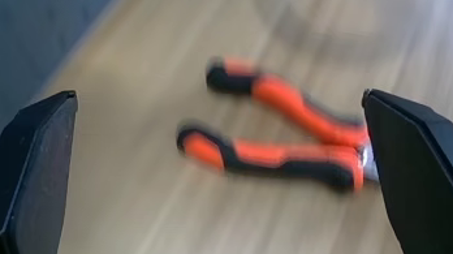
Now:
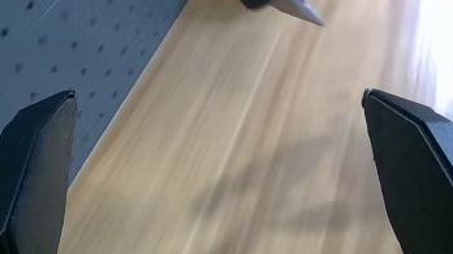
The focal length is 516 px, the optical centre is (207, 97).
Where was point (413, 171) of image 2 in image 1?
on the gripper
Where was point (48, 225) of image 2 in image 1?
on the gripper
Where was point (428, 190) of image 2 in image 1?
on the gripper
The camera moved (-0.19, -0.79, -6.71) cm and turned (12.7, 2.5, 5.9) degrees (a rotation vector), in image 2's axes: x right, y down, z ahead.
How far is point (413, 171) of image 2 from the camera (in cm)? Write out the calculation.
In image 1: it moves with the camera, so can't triangulate
Depth by eye ≈ 10.6 cm
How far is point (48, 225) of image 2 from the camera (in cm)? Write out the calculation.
In image 1: it moves with the camera, so can't triangulate
Depth by eye ≈ 10.1 cm
